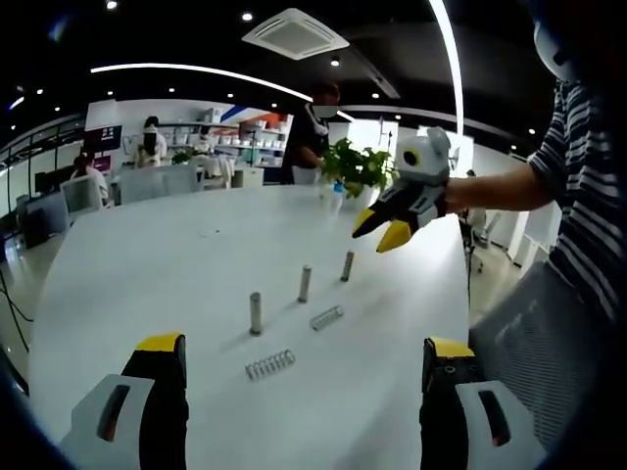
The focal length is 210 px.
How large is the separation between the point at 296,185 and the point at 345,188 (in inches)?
27.62

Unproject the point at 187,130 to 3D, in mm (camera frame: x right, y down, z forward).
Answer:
(-2965, -2726, 3845)

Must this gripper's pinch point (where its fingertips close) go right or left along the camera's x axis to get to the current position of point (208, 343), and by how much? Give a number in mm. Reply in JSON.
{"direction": "left", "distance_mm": 119}

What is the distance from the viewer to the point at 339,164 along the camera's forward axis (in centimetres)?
89.0

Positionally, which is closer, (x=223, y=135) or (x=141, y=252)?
(x=141, y=252)

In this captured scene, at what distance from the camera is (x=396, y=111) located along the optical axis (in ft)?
13.962

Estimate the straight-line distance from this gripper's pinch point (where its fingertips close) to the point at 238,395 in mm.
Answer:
113

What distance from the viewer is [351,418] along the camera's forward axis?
0.444 ft

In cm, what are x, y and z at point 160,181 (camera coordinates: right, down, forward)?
(-78.0, -32.0, 84.0)

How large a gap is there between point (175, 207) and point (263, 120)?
532.4 centimetres

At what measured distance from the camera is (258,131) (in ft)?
11.866

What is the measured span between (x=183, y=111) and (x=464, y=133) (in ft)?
22.400

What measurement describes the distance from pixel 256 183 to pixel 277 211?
2.669 m

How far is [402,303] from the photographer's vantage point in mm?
312

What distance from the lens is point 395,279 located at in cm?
38.2

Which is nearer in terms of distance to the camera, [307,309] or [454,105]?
[307,309]

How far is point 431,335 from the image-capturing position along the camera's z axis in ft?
0.787

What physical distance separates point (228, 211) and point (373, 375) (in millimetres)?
657

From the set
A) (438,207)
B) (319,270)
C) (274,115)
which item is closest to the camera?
(438,207)

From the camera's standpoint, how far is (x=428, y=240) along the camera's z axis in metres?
0.655

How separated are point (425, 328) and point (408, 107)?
5316mm

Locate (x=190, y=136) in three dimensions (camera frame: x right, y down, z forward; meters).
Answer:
(-2.901, -2.590, 3.946)

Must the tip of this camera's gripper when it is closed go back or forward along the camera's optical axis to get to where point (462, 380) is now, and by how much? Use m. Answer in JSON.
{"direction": "back", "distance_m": 0.062}

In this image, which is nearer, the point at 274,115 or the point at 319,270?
the point at 319,270

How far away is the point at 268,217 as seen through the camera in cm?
66.3

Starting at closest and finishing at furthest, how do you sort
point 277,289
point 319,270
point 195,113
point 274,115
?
point 277,289 → point 319,270 → point 195,113 → point 274,115

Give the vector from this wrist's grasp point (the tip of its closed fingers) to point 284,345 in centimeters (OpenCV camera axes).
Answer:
(-3.3, 5.8, 10.0)
